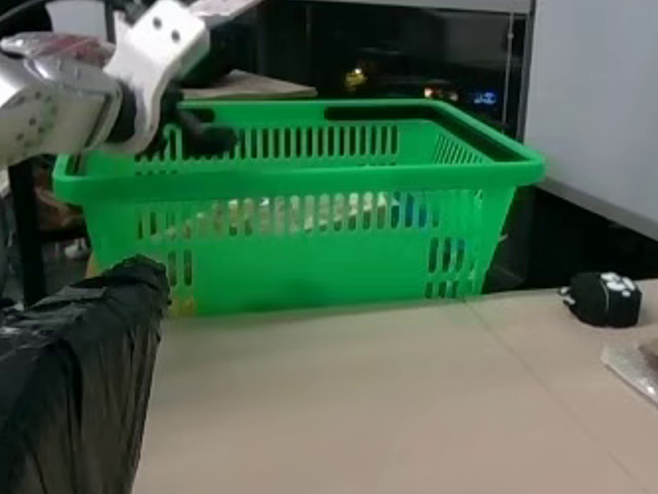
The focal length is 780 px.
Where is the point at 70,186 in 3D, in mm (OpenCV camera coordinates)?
(-177, -41, 536)

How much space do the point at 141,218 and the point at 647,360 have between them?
0.383m

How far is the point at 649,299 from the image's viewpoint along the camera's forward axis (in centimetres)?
67.7

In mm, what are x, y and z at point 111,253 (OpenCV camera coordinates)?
(-167, 5, 603)

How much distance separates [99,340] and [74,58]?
0.461 metres

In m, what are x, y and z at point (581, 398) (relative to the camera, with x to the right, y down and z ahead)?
(0.171, 0.102, 0.524)

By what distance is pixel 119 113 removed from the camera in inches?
20.77

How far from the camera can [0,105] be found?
42.7 centimetres

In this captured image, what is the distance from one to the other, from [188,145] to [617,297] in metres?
0.369

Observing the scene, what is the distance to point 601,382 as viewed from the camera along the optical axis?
54.6 centimetres

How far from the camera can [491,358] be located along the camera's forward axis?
1.899ft

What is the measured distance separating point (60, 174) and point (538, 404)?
0.358m

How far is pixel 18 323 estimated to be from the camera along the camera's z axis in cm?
7.8

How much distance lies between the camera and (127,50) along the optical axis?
1.770 ft

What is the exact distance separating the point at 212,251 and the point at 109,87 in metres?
0.179

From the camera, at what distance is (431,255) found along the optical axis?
0.692m

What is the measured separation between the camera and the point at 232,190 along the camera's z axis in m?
0.578
